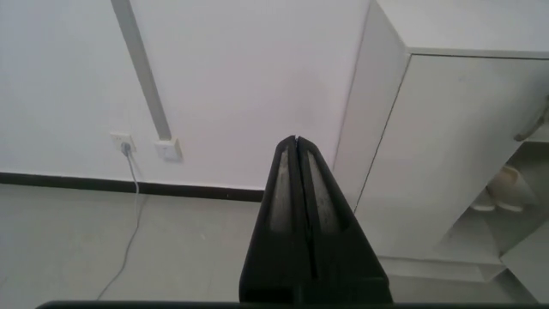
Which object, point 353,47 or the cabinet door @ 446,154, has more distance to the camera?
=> Point 353,47 is the more distant one.
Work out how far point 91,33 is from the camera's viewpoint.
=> Roughly 76.9cm from the viewpoint.
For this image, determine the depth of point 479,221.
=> I'd estimate 101.0cm.
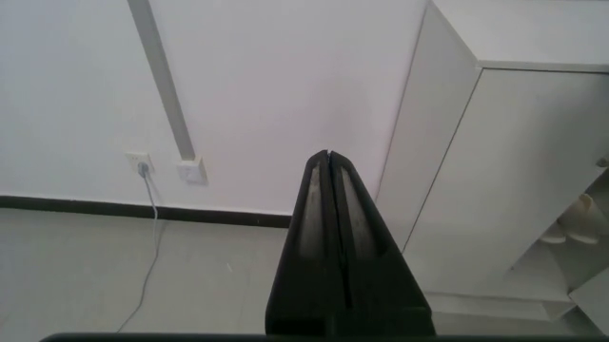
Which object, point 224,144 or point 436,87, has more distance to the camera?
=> Point 224,144 is the more distant one.
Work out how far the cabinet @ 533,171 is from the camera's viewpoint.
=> Roughly 53.8cm from the viewpoint.
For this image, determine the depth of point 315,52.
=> I'd estimate 73.0cm.
